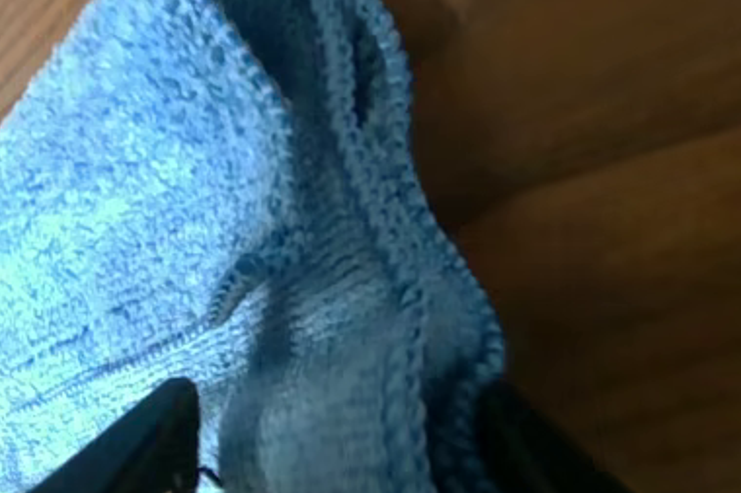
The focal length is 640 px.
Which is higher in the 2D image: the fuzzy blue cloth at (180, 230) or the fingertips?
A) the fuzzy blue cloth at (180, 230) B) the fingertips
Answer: A) the fuzzy blue cloth at (180, 230)
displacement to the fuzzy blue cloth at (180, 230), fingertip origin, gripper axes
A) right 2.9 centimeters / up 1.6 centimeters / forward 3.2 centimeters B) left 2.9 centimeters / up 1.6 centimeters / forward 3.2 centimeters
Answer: B) left 2.9 centimeters / up 1.6 centimeters / forward 3.2 centimeters
